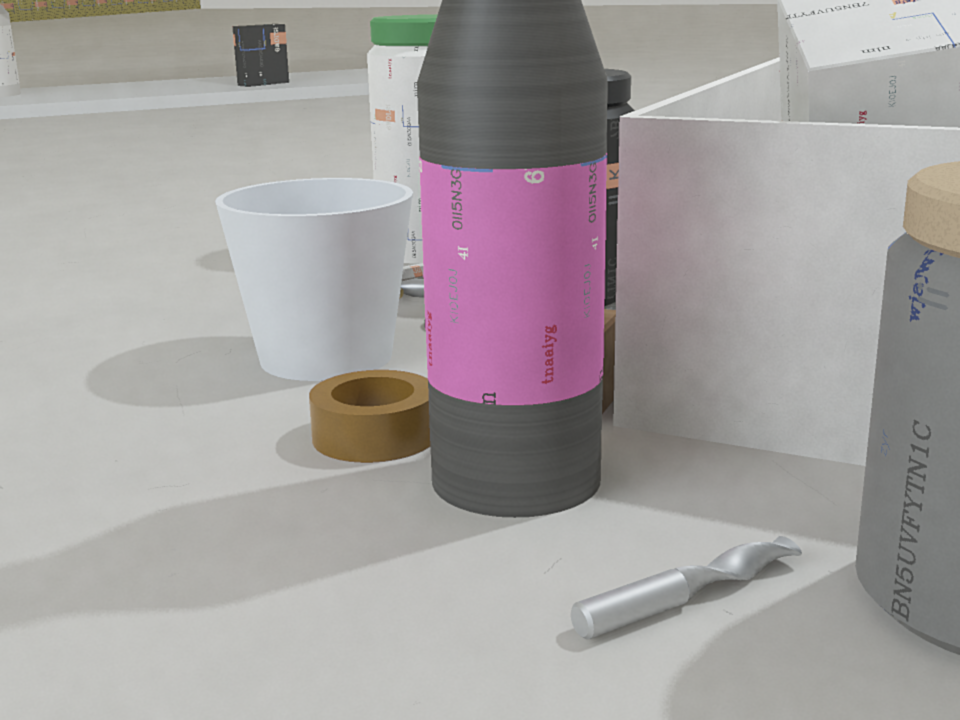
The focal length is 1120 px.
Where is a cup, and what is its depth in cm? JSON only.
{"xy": [319, 271], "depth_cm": 47.4}
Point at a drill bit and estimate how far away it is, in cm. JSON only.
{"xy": [673, 587], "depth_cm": 31.2}
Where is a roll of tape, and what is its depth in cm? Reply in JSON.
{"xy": [370, 424], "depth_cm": 41.0}
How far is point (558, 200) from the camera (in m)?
0.34
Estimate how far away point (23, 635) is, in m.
0.31
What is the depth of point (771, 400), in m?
0.41
